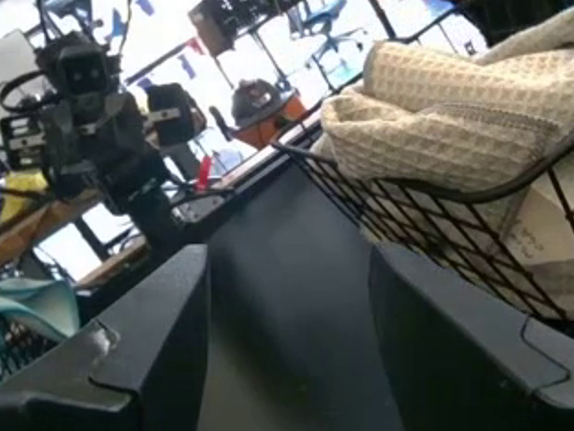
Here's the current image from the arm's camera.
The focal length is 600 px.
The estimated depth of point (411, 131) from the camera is 0.25 m.
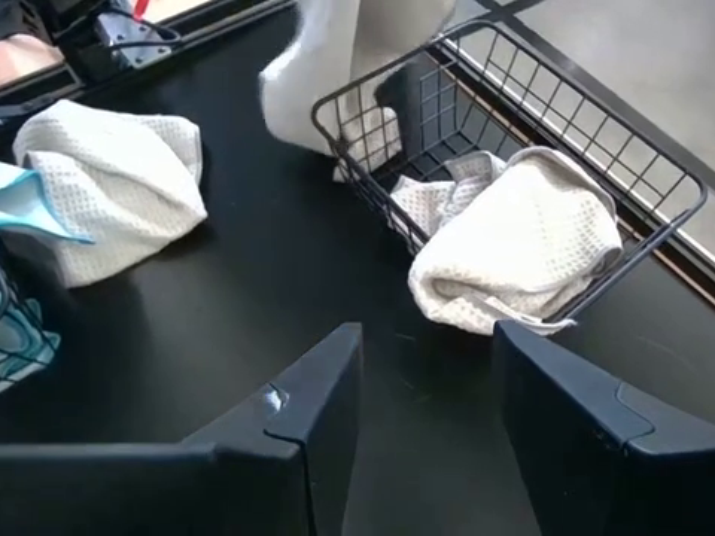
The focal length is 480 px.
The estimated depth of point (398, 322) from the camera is 0.47 m.
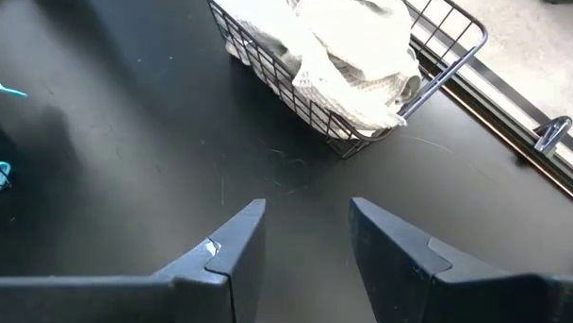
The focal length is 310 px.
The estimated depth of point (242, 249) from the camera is 0.07 m.
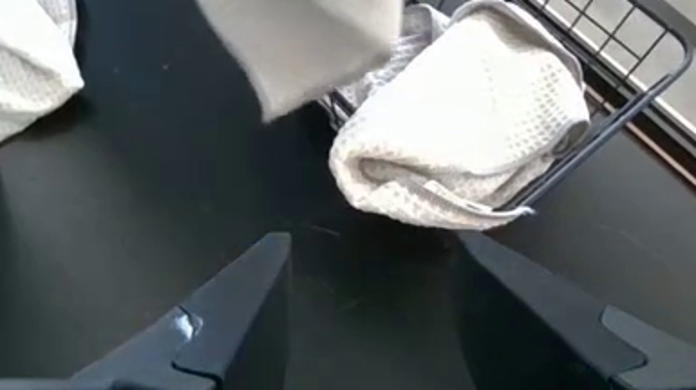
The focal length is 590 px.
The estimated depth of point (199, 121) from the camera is 0.50 m.
